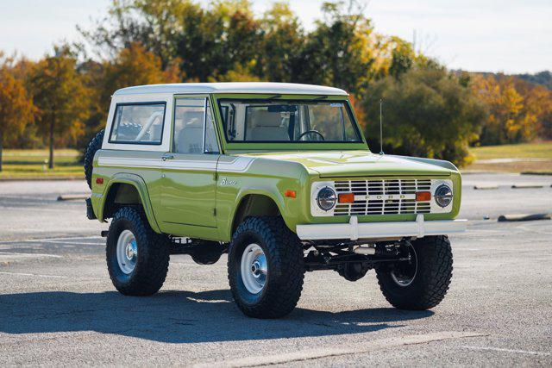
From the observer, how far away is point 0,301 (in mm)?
10984

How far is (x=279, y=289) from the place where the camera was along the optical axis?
963 centimetres

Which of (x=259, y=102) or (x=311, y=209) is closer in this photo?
(x=311, y=209)

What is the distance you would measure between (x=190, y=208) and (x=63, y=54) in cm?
5016

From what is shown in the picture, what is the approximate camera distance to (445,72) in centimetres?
6138

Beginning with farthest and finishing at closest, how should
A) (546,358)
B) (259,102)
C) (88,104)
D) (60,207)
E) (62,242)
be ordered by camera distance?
(88,104)
(60,207)
(62,242)
(259,102)
(546,358)

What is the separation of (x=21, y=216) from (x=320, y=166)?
1509cm

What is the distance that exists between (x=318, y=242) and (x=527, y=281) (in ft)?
12.2

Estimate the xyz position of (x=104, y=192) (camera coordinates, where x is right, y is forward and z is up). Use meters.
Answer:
(-2.00, 12.29, -0.10)

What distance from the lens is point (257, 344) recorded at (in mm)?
8484

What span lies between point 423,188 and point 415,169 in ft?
0.71

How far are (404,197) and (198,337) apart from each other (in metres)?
2.52

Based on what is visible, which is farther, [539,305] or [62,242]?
[62,242]

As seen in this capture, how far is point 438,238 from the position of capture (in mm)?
10547

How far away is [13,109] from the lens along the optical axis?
172 ft

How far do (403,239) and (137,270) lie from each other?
301cm

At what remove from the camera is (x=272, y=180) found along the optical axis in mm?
9844

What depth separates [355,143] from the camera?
11.8 m

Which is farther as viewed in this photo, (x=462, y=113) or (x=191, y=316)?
(x=462, y=113)

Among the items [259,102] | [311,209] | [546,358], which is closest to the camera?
[546,358]

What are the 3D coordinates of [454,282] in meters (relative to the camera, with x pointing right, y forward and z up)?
(2.15, 12.66, -1.18)

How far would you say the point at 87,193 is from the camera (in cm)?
3291

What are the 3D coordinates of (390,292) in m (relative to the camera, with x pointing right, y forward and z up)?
(1.17, 10.83, -1.12)
